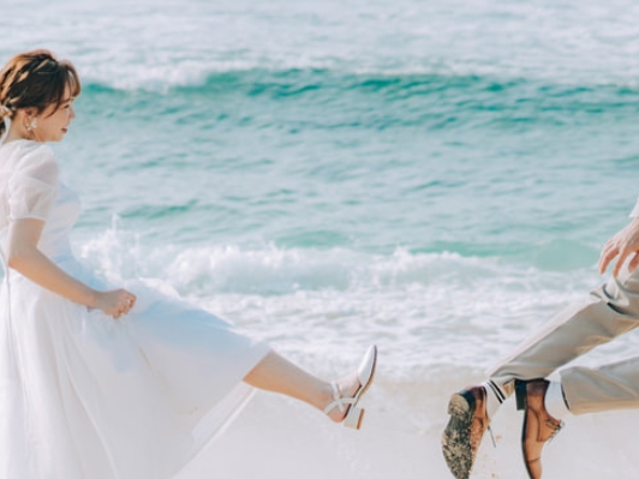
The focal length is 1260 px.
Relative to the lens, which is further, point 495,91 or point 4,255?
point 495,91

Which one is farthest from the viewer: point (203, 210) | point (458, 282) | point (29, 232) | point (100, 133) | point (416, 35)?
point (416, 35)

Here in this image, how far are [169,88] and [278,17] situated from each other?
3918 millimetres

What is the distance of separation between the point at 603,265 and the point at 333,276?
5831 mm

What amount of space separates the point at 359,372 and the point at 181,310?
667 millimetres

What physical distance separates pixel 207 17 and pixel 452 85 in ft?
17.2

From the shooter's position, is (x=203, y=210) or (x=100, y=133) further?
(x=100, y=133)

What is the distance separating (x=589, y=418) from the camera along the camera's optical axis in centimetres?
687

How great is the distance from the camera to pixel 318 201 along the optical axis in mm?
12165

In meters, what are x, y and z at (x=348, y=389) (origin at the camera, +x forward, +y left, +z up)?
(4.30, -0.10, -0.51)

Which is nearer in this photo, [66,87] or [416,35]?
[66,87]

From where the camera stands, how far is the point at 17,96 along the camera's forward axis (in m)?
3.90

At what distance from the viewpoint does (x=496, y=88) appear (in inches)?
618

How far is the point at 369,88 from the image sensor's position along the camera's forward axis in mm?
15828

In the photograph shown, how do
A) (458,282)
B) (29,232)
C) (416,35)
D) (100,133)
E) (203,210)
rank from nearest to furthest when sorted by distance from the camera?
(29,232), (458,282), (203,210), (100,133), (416,35)

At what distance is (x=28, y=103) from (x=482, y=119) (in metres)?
11.4

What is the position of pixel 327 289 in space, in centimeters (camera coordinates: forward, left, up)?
(939, -6, -38)

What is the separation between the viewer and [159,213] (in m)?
11.8

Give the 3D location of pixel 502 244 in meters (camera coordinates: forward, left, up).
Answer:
(10.61, -1.56, -0.04)

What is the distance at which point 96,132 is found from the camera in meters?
15.1

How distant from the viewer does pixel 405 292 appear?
921 centimetres

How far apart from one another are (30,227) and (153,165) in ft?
32.6

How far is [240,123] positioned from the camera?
49.8 ft
